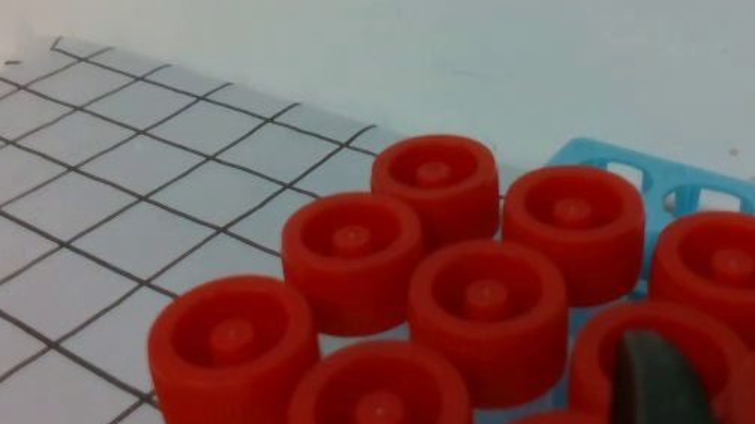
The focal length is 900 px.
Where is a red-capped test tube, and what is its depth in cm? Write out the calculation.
Location: (354, 250)
Edge pixels: (289, 283), (422, 255)
Size in the image = sqrt((422 - 289)^2 + (283 - 255)^2) = 136 px
Real size: about 2.6 cm
Depth = focal length * real size / size in the image = 900 * 2.6 / 136 = 17.2 cm
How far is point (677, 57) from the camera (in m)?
0.308
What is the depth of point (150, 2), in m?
0.458
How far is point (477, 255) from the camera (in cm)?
17.0
